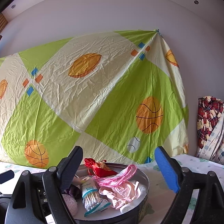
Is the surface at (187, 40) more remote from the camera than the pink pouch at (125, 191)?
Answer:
yes
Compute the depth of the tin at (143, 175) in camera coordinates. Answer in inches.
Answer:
Maybe 8.9 inches.
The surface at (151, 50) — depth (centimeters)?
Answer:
The camera is 48.8 centimeters from the surface at (151, 50).
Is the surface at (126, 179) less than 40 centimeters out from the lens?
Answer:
yes
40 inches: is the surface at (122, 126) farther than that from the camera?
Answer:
no
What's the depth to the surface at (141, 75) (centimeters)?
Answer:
Roughly 47.1 centimeters.
